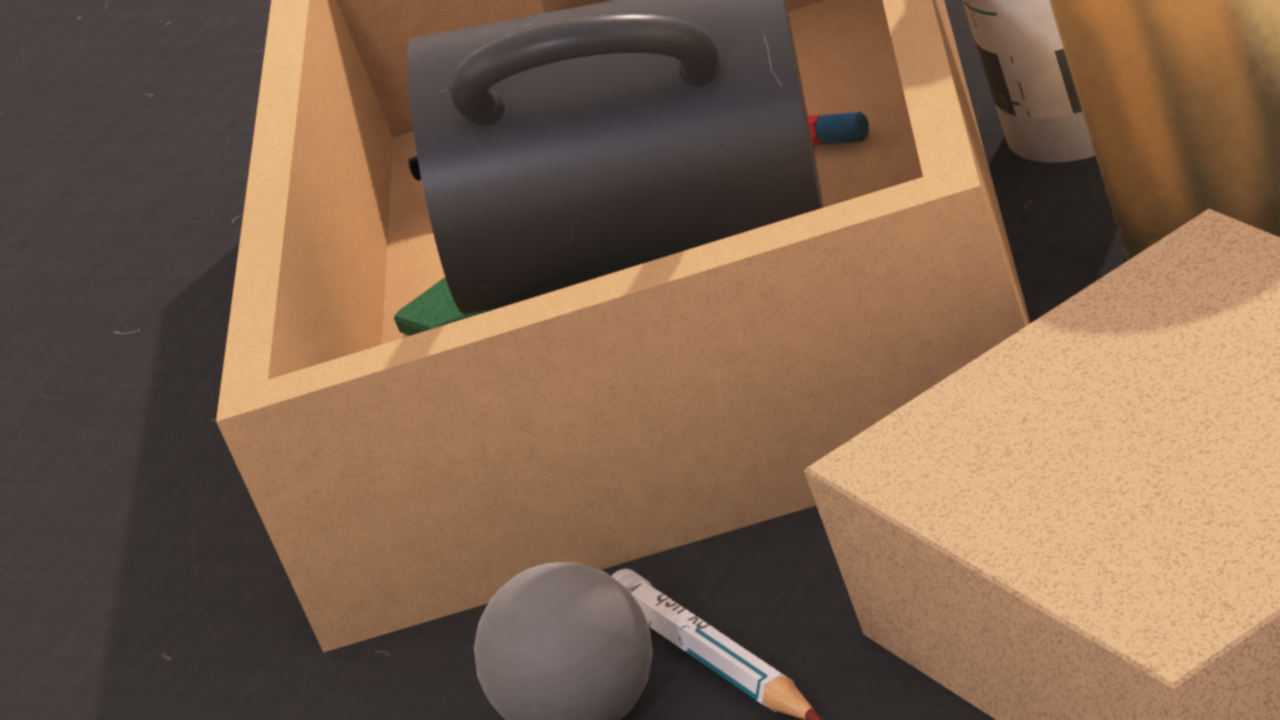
From the viewpoint of this shot, is pixel 1233,348 under 0.4m away?
A: No B: Yes
Answer: A: No
Tell me the distance from the viewpoint to the pencil near 716,649.
A: 1.24m B: 0.85m C: 1.80m D: 2.63m
Answer: B: 0.85m
What's the z-distance of pixel 1047,228 from the camera?
A: 0.99m B: 1.44m
Answer: A: 0.99m
Roughly how far is the mug near 605,139 from the ball near 563,646 in the actual scene?
A: 0.03m B: 0.09m C: 0.05m D: 0.15m
Answer: D: 0.15m
